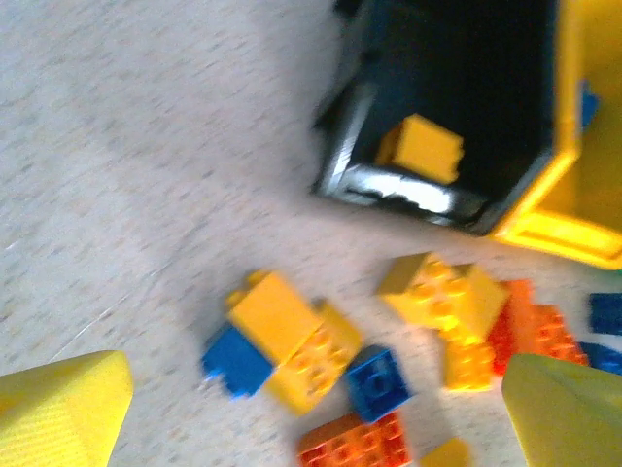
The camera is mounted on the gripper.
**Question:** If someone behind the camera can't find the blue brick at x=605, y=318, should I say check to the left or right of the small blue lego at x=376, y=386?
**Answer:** right

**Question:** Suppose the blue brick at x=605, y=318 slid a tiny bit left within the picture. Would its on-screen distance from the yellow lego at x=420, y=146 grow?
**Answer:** no

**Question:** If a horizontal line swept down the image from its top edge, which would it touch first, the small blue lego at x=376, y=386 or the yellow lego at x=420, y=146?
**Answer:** the yellow lego

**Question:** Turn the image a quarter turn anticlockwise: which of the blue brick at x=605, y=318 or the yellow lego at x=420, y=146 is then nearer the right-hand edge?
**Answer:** the blue brick

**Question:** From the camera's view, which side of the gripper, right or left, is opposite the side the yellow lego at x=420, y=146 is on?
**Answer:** left

